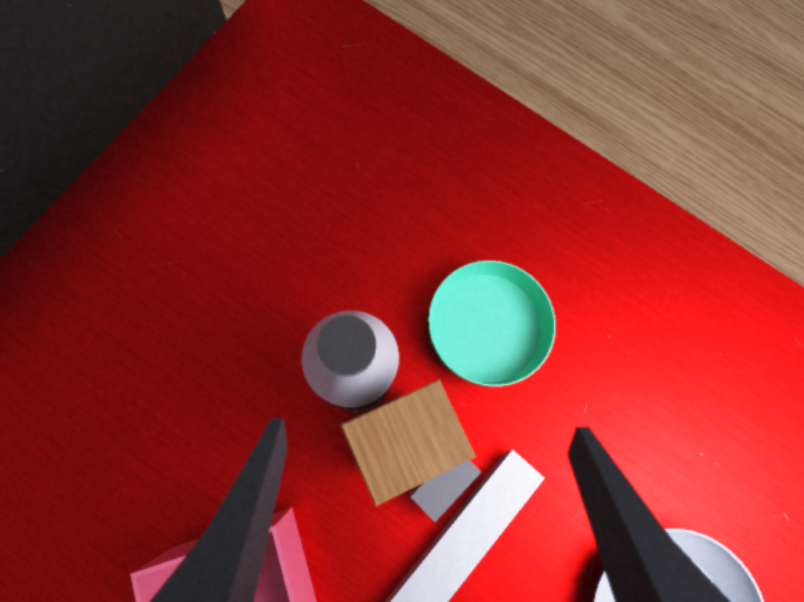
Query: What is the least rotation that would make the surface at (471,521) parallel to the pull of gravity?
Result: about 90°
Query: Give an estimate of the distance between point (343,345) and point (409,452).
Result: about 6.3 centimeters
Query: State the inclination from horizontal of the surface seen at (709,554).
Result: about 46°
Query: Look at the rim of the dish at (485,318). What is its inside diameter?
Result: about 10.1 centimeters
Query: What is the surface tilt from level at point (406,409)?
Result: about 0°
